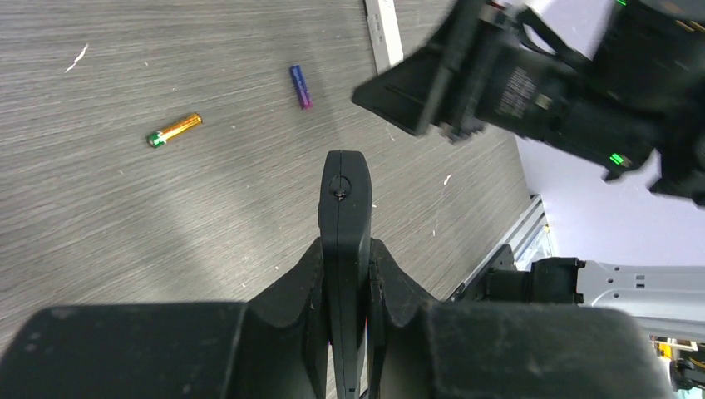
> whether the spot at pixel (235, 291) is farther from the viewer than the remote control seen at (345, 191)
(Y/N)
Y
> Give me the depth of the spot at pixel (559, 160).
712 millimeters
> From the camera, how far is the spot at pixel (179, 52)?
288 millimeters
